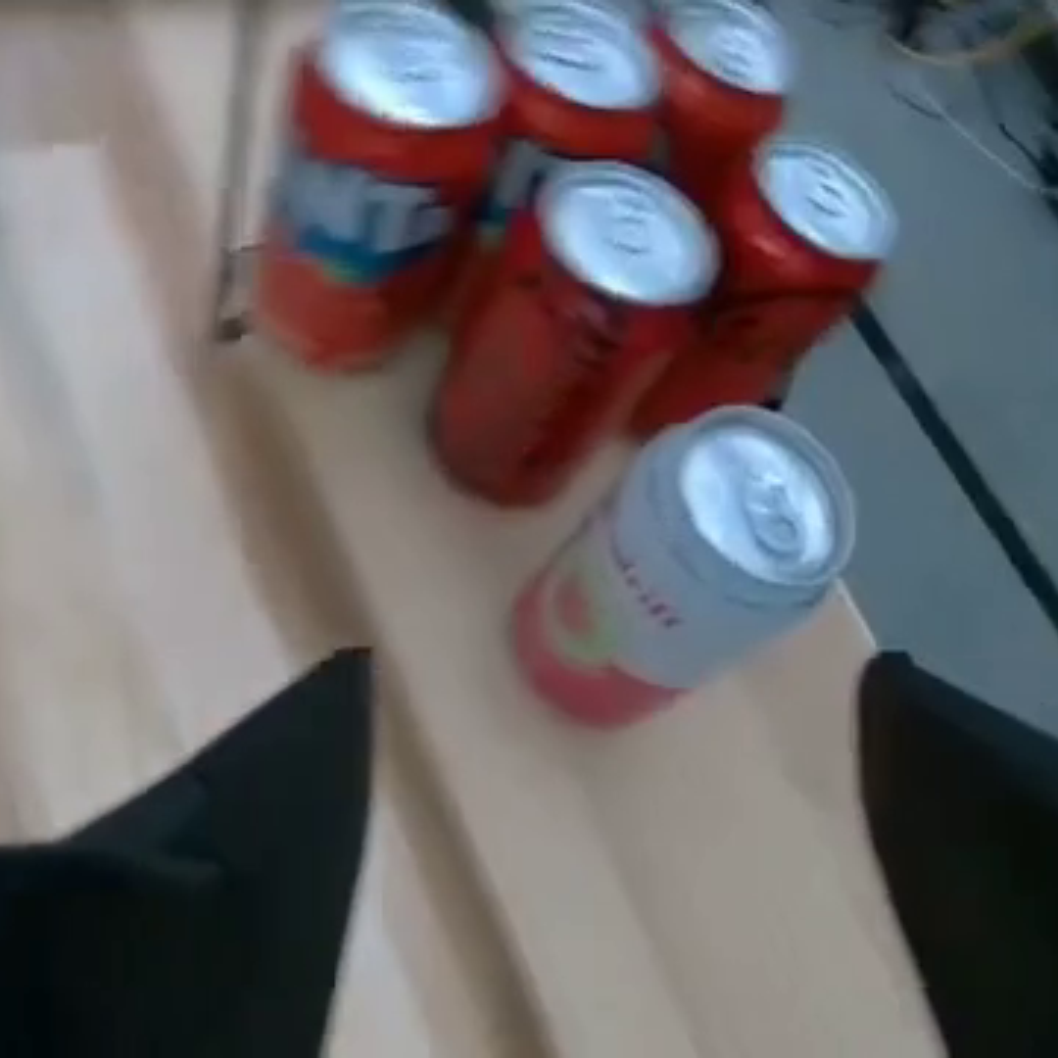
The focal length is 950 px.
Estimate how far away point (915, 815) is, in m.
0.088
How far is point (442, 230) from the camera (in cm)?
30.4
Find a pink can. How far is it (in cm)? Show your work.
Location: (686, 574)
Edge pixels: (600, 499), (766, 645)
Size in pixels = √((766 − 600)² + (645 − 499)²) = 221 px
Actual size ≈ 6.2 cm
Distance from the camera = focal length × actual size ÷ size in pixels = 950 × 6.2 ÷ 221 = 26.7 cm
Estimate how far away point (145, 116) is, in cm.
45.6
